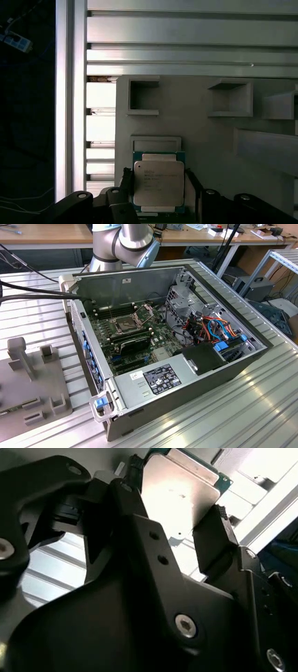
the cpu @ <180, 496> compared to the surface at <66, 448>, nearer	the cpu @ <180, 496>
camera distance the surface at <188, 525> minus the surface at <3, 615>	3.8 inches
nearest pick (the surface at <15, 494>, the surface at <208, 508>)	the surface at <15, 494>
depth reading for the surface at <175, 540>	6.8 inches
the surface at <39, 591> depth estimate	12.1 inches
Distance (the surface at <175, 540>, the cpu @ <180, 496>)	1.3 inches
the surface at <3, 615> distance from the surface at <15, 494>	1.4 inches
